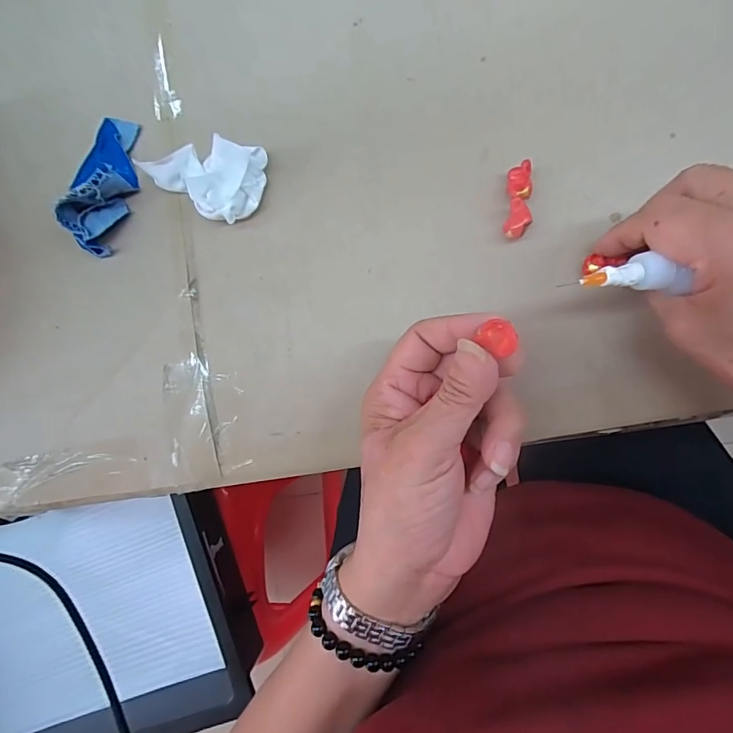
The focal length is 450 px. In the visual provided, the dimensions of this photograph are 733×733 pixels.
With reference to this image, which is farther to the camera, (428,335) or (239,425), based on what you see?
(239,425)

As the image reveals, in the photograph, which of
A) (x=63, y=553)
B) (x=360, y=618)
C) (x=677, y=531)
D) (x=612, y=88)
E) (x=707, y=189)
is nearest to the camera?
(x=707, y=189)

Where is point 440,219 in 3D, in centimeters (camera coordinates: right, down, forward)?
(4.4, -8.6, 26.2)

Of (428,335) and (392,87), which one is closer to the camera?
(428,335)

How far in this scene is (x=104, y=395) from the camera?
0.968 feet

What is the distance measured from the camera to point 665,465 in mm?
407

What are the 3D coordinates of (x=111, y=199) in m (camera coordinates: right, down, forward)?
(-0.169, -0.111, 0.296)

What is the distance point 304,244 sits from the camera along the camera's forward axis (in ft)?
0.907

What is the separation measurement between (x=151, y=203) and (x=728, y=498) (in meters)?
0.508

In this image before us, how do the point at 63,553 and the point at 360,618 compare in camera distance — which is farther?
the point at 63,553

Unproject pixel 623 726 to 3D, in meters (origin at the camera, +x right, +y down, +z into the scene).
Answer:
(0.098, 0.138, 0.170)

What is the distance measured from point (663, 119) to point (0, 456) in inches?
18.61

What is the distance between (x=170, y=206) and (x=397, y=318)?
170mm

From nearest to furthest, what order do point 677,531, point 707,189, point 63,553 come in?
point 707,189 < point 677,531 < point 63,553

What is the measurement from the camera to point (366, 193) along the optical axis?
270 millimetres

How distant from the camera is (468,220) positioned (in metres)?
0.259

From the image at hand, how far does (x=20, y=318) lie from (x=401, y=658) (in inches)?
12.87

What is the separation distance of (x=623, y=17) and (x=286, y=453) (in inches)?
12.58

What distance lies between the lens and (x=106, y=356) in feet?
0.975

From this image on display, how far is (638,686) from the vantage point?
0.181 metres

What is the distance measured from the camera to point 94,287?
29.7 cm

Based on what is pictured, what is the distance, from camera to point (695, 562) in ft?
0.808

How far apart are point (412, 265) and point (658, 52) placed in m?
0.178
